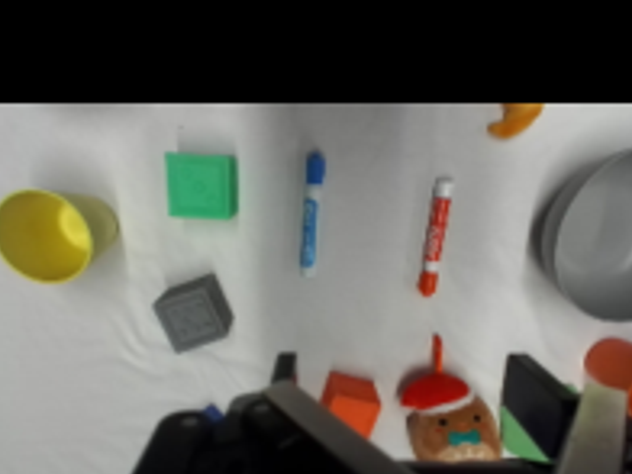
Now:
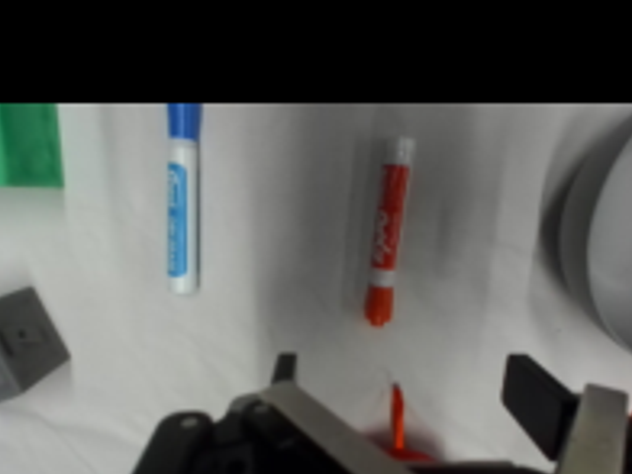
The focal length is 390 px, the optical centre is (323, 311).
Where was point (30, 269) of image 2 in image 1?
[213, 262]
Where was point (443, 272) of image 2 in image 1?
[468, 262]
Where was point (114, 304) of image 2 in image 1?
[263, 284]
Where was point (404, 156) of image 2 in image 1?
[448, 192]
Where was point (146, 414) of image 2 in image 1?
[277, 353]
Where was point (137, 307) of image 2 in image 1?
[277, 286]
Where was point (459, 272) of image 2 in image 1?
[478, 262]
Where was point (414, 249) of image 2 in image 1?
[450, 248]
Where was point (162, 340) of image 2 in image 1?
[291, 306]
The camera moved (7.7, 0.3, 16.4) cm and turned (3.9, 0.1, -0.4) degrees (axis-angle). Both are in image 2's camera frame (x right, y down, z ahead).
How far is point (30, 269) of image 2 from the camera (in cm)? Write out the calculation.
In image 1: (213, 262)
Lens distortion: small
Corrected for the turn = (213, 262) rotated by (-3.9, -0.1, 0.4) degrees = (213, 288)
Parallax in x = 213 - 30 = 183 px
Pixels from centre = 213 - 323 = -110 px
Depth = (focal length × move right - pixels from centre × move ahead) / parallax = (390 × 7.7 - (-110) × 16.4) / 183 = (3003 - (-1804)) / 183 = 4807 / 183 = 26.3 cm
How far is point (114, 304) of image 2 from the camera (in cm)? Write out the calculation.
In image 1: (263, 284)
Lens distortion: small
Corrected for the turn = (263, 284) rotated by (-3.9, -0.1, 0.4) degrees = (263, 310)
Parallax in x = 263 - 114 = 149 px
Pixels from centre = 263 - 323 = -60 px
Depth = (focal length × move right - pixels from centre × move ahead) / parallax = (390 × 7.7 - (-60) × 16.4) / 149 = (3003 - (-984)) / 149 = 3987 / 149 = 26.8 cm
